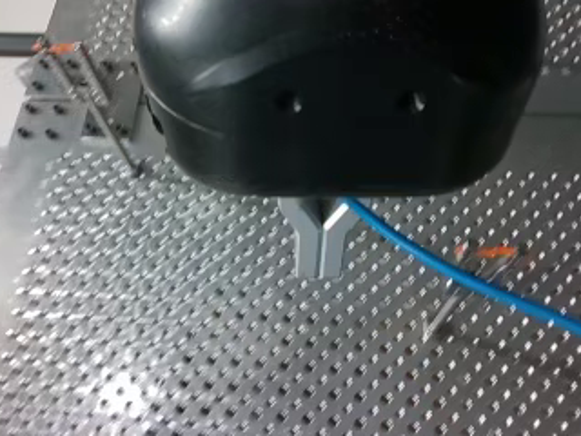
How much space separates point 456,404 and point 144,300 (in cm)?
26.8

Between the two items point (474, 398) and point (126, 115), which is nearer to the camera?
point (474, 398)

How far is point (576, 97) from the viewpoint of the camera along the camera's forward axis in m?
0.549

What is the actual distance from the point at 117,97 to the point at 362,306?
32.8cm

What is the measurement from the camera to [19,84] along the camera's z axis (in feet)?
2.017

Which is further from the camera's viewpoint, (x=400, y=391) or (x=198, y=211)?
(x=198, y=211)

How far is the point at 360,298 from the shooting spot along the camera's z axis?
1.533 ft

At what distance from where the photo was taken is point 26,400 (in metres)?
0.439

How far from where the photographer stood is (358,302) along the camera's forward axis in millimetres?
466

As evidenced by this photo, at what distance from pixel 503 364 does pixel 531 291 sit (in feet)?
0.224

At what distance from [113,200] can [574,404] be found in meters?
0.425

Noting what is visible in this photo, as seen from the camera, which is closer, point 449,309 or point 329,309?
point 449,309

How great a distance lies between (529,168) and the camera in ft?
1.692

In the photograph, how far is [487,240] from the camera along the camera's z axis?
0.485 m

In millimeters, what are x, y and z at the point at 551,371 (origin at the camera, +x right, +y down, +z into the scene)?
(202, 119, 434)

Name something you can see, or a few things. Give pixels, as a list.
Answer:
- blue cable (512, 295)

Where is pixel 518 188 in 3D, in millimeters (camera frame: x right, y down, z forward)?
(206, -27, 507)

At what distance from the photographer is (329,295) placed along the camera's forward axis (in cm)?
46.8
